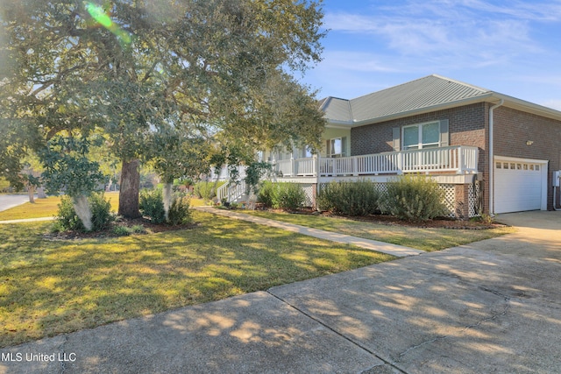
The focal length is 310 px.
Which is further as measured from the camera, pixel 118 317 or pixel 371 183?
pixel 371 183

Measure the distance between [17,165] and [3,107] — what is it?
3.69 ft

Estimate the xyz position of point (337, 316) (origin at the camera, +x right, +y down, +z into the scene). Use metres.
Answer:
(0.66, 1.52, 3.61)

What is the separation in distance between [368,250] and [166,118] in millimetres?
5283

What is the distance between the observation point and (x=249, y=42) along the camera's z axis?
23.9ft

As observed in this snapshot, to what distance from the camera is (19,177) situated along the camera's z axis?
596cm

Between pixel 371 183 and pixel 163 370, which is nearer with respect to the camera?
pixel 163 370

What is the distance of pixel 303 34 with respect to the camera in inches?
390

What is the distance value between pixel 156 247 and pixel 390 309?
5.53 meters

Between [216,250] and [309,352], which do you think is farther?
[216,250]

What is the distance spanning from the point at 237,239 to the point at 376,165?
845 centimetres

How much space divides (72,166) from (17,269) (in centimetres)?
218

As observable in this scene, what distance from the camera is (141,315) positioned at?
362 cm

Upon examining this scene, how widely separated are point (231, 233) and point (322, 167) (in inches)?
315

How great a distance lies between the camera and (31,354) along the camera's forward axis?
2.81 m

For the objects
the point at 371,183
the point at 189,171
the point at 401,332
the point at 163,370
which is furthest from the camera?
the point at 371,183

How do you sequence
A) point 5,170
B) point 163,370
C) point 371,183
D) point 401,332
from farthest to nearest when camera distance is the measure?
point 371,183
point 5,170
point 401,332
point 163,370

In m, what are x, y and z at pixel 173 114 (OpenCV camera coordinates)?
(-2.34, -1.60, 6.77)

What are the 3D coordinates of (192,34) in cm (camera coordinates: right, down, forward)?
(-193, -334, 676)

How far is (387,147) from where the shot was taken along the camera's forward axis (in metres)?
15.3

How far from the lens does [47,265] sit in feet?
18.8

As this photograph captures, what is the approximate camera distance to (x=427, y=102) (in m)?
13.7

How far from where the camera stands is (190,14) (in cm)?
686
